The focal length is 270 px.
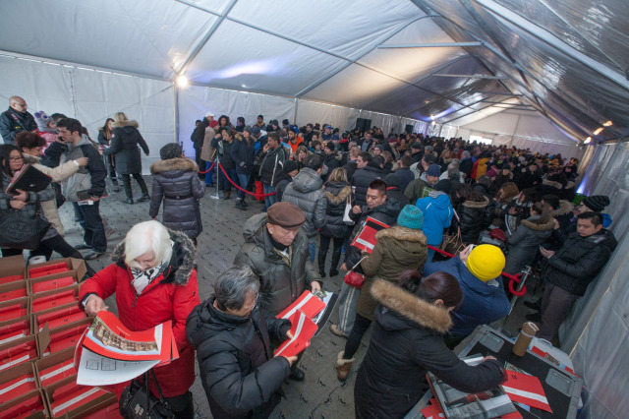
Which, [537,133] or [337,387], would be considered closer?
[337,387]

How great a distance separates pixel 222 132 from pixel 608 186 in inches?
354

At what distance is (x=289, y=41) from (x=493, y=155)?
11.7m

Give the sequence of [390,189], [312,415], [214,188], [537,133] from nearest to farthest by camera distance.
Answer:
1. [312,415]
2. [390,189]
3. [214,188]
4. [537,133]

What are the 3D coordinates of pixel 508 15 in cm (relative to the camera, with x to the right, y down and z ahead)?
(225, -225, 316)

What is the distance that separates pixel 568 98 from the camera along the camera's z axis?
236 inches

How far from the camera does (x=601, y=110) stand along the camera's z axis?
5.00 m

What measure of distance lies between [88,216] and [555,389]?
5396mm

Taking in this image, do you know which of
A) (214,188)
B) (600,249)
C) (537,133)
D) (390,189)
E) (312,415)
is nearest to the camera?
(312,415)

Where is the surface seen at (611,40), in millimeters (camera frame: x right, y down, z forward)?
(2251, -1276, 2064)

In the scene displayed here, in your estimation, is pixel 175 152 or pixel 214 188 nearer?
pixel 175 152

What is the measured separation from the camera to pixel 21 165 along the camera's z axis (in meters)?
2.76

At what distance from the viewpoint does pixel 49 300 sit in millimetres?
2217

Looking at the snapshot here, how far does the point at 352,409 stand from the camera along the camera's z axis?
8.25 ft

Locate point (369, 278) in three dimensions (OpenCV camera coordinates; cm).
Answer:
(53, 68, 267)

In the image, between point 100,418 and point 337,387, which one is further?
point 337,387

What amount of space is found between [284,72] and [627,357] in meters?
9.69

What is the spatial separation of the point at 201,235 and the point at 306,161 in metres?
2.69

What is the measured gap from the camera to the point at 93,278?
180cm

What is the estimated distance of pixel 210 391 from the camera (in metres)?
1.25

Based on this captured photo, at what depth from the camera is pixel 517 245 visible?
368 centimetres

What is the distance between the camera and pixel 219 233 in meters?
5.43

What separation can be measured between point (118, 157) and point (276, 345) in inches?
224
